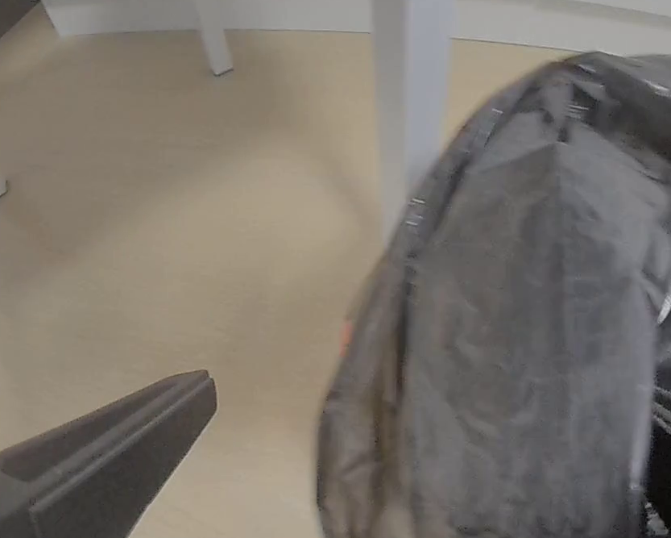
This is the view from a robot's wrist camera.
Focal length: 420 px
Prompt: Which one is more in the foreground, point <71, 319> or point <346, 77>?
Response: Point <71, 319>

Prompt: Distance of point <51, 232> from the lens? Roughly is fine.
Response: 41 cm

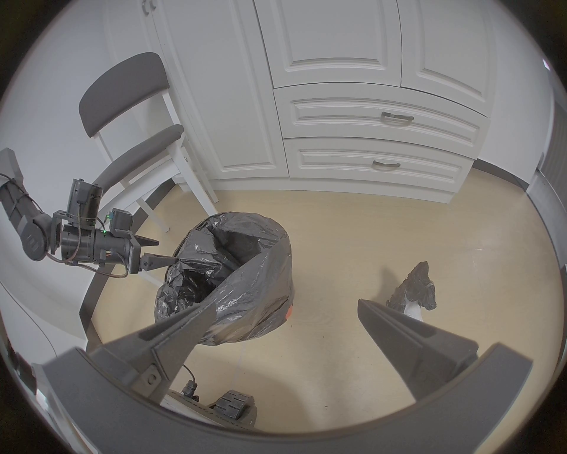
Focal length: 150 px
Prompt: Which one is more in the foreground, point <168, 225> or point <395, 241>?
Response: Point <395, 241>

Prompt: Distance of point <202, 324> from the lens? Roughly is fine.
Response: 7 cm

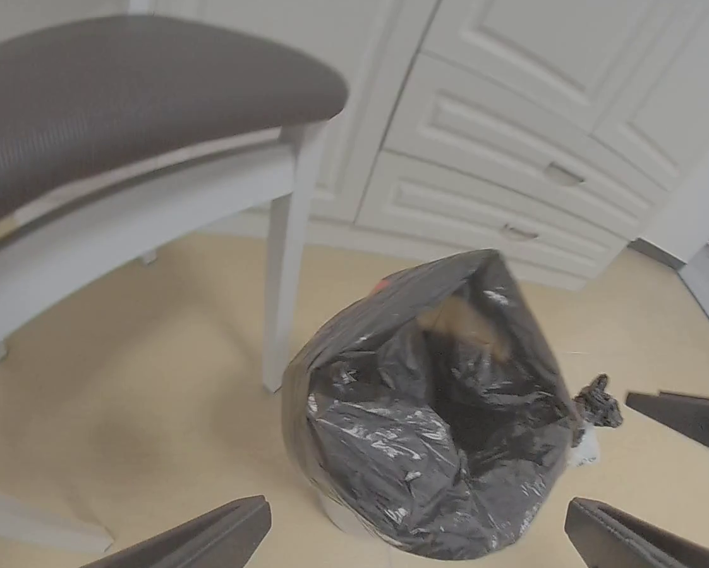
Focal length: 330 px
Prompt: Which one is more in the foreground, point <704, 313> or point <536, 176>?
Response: Point <536, 176>

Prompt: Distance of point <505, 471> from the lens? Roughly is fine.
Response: 23 cm

